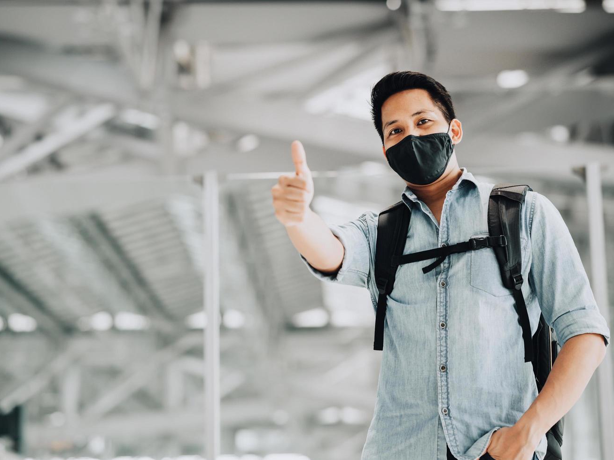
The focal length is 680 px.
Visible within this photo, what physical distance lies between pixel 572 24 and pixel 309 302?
470cm

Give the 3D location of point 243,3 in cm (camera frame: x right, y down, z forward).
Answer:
(-75, -267, 800)

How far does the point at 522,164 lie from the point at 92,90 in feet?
18.1

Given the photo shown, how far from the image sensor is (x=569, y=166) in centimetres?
274

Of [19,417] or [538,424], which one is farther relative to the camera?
[19,417]

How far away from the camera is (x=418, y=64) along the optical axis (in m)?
7.85

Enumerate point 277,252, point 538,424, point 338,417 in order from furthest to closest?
point 338,417
point 277,252
point 538,424

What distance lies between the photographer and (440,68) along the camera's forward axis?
8.96 metres

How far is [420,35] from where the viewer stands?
7.88m

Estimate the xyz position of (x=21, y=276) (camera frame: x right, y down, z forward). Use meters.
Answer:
(-1.93, 0.32, 4.54)

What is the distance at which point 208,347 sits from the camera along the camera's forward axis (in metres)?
2.66

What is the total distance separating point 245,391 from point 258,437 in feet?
4.17

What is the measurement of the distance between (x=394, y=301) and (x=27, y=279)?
3679 mm

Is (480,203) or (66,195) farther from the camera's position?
(66,195)

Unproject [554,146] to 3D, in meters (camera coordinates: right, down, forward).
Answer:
(3.24, -1.10, 8.98)

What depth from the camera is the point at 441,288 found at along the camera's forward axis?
67.7 inches

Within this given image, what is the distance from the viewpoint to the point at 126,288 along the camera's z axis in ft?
21.8

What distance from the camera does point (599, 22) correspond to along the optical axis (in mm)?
8213

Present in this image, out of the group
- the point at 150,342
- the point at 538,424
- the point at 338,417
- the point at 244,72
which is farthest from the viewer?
the point at 338,417

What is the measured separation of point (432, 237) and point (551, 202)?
1.02ft

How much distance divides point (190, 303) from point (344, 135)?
4868mm

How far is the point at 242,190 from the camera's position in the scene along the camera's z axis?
2842 millimetres

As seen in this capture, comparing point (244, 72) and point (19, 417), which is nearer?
point (19, 417)
